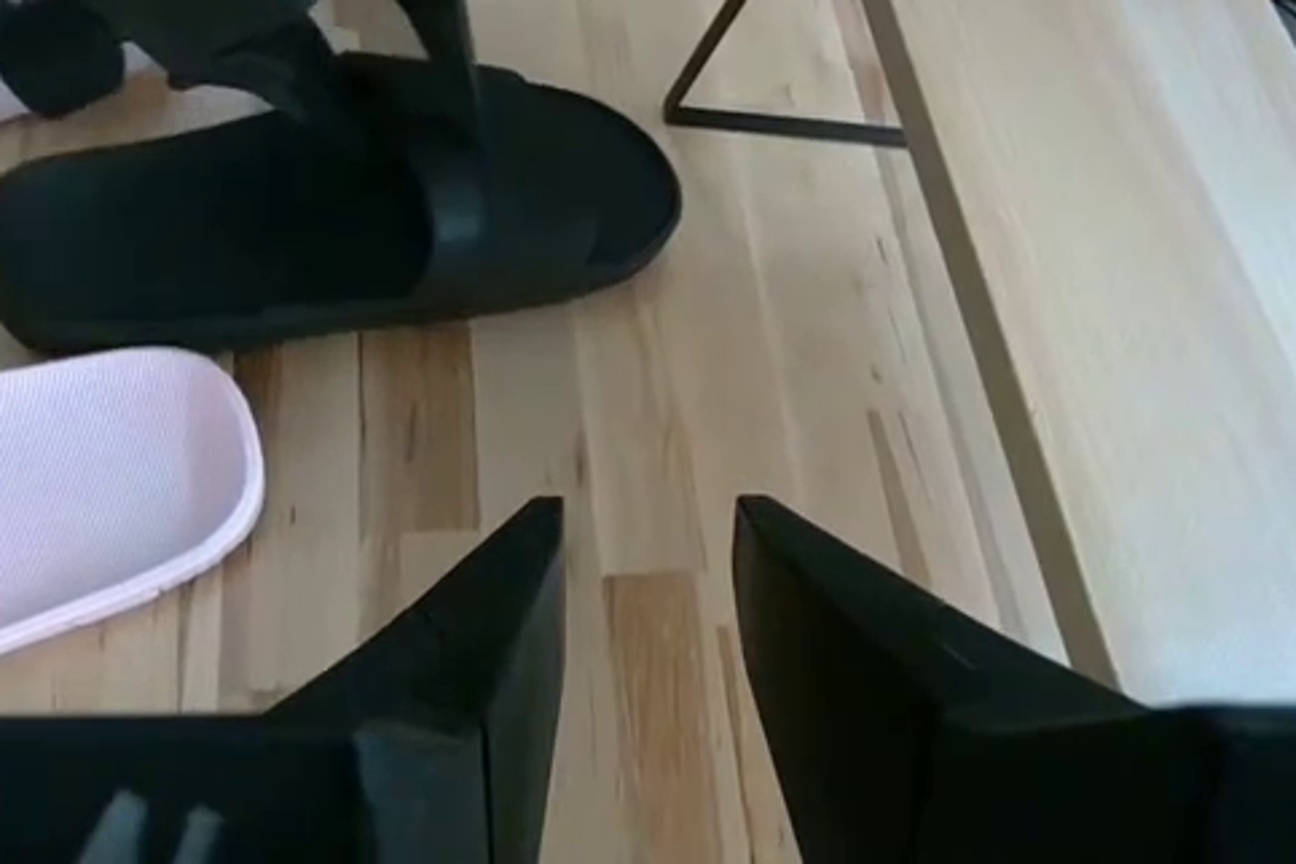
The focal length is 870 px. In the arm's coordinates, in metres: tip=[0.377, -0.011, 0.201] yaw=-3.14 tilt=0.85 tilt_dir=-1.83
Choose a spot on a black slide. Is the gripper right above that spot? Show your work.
Black slide: pixel (237, 234)
Where the gripper would land: (437, 705)
Offset right in the image ≈ -0.087 m
Offset up in the image ≈ 0.149 m
Image right, in the arm's axes = (cos(yaw), sin(yaw)) = (cos(-3.14), sin(-3.14)) = (-1.000, -0.002)
Image up, in the arm's axes = (-sin(yaw), cos(yaw)) = (0.002, -1.000)
Move = offset right × image right + offset up × image up = -0.087 × (-1.000, -0.002) + 0.149 × (0.002, -1.000) = (0.087, -0.149) m
New position = tip + move = (0.377, -0.011) + (0.087, -0.149) = (0.464, -0.160) m
Length of the move = √(0.087² + (-0.149)²) = 0.173 m
Lined up (within 0.02 m)? 0.173 ≥ 0.02, so no
